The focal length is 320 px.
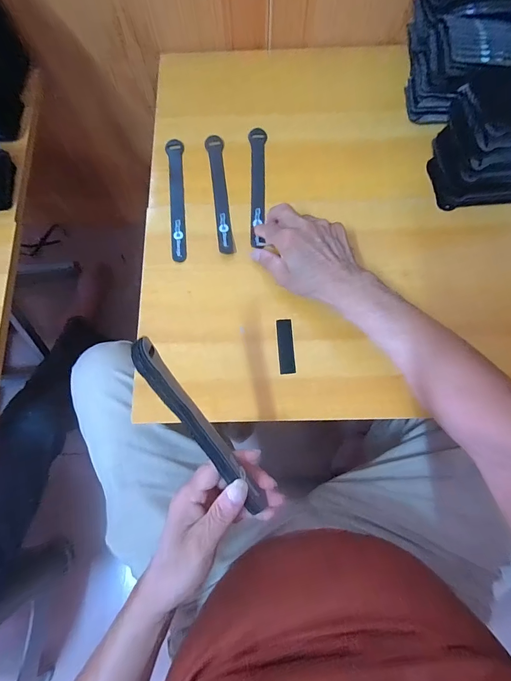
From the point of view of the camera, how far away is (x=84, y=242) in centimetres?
88.2

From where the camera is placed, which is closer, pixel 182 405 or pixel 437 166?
pixel 182 405

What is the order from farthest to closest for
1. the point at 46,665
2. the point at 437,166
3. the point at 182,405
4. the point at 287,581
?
the point at 46,665
the point at 437,166
the point at 287,581
the point at 182,405

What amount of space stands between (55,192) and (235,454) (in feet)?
2.851

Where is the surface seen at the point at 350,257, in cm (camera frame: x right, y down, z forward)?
(10.8, -9.5, 36.7)

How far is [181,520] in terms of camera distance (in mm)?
283

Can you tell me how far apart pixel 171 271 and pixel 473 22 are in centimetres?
48.4

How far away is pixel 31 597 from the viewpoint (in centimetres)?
67.1

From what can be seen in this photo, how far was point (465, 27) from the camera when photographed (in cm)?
38.6

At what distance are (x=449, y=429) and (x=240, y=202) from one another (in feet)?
1.250

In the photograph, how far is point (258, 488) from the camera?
12.50 inches

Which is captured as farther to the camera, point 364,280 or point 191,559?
point 364,280

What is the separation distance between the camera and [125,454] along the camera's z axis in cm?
41.2

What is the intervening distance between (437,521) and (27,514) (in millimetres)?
606

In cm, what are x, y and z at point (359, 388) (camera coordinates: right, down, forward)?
(12.5, 5.7, 39.3)

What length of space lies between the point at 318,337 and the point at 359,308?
8.1cm

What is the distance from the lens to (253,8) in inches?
18.85

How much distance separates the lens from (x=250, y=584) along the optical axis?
334mm

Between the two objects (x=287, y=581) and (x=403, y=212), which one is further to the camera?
(x=403, y=212)

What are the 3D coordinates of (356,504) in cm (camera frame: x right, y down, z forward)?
(14.4, 23.2, 46.8)

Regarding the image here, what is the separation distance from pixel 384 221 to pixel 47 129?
2.549ft

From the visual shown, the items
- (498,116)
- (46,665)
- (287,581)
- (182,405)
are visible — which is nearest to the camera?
(182,405)

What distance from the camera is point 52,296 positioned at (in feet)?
2.814
